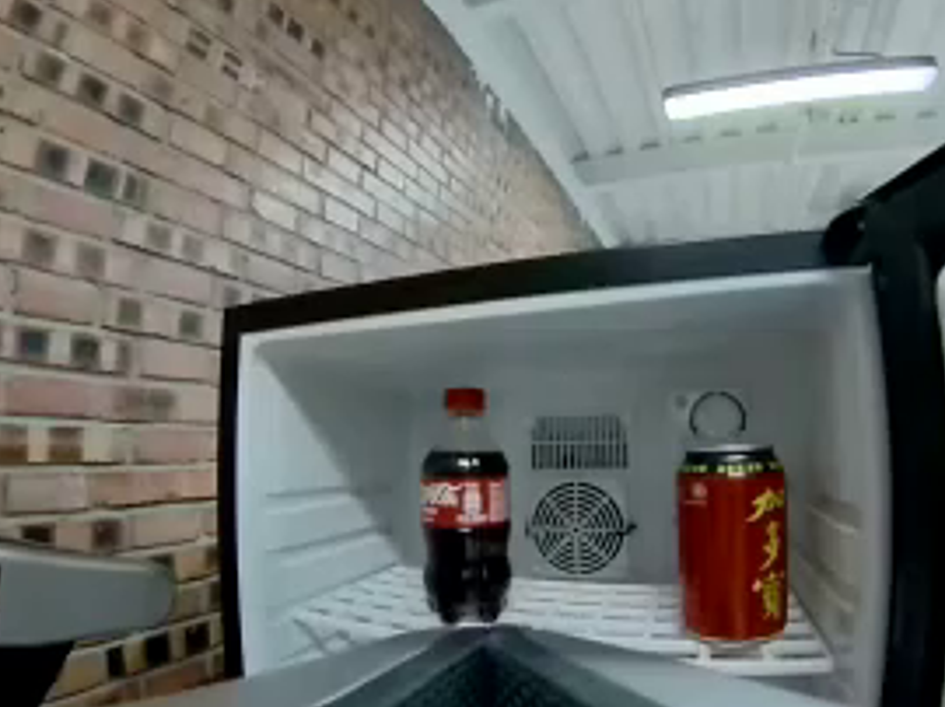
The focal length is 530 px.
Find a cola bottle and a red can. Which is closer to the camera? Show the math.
Cola bottle: pixel (463, 512), depth ~ 33.5 cm
Red can: pixel (733, 547), depth ~ 27.2 cm
Compare the depths: 27.2 < 33.5
Closer: red can
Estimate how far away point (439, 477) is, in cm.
34.3
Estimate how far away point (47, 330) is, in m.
0.530
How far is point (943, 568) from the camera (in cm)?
14.2
